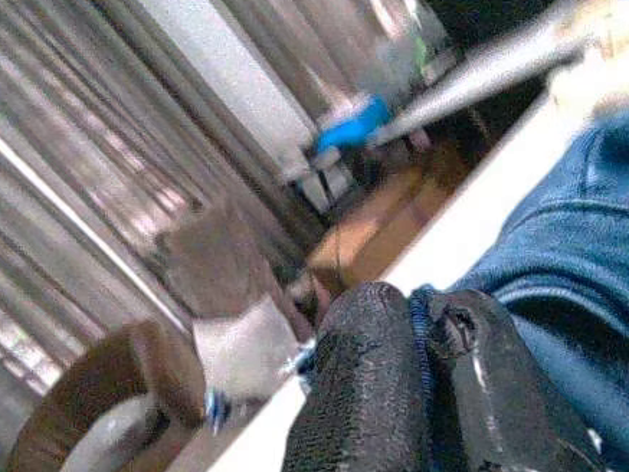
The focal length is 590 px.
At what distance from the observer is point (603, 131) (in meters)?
0.13

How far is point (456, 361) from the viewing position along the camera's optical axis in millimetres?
70

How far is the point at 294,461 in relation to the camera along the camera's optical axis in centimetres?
6.3

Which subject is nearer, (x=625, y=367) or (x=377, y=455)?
(x=377, y=455)

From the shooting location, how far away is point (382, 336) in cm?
7.3

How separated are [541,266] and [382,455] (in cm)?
6.0

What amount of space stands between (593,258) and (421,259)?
2.023ft

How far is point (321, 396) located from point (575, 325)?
0.05 metres

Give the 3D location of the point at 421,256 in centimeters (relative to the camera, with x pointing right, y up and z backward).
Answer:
(13.4, -2.7, -71.9)

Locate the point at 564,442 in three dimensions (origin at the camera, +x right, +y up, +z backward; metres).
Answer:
(0.027, -0.022, -0.059)

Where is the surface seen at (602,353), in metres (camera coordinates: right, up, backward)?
(0.049, -0.020, -0.094)

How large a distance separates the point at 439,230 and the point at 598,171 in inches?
24.75

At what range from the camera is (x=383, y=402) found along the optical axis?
0.205 feet

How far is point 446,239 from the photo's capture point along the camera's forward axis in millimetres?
706

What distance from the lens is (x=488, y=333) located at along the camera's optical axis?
0.07 meters

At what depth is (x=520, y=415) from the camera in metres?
0.06

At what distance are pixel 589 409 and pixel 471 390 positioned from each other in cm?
3.4

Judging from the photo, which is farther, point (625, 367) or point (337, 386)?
point (625, 367)

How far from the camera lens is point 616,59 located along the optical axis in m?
0.68
